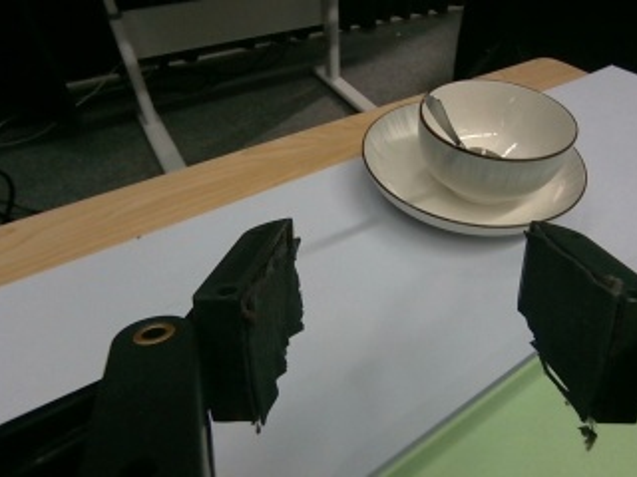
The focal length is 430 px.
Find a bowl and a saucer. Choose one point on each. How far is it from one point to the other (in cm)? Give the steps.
Bowl: pixel (512, 122), depth ≈ 35.5 cm
Saucer: pixel (401, 167), depth ≈ 37.5 cm
Offset across the image ≈ 9.7 cm
Depth offset = 37.5 - 35.5 = 2.0 cm
Straight-line distance = √(offset across the image² + depth offset²) = √(9.7² + 2.0²) = 9.9 cm
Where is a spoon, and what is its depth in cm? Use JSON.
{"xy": [432, 102], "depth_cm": 34.1}
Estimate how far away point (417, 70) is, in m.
1.987
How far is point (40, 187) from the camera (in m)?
1.344
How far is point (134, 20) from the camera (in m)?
1.377
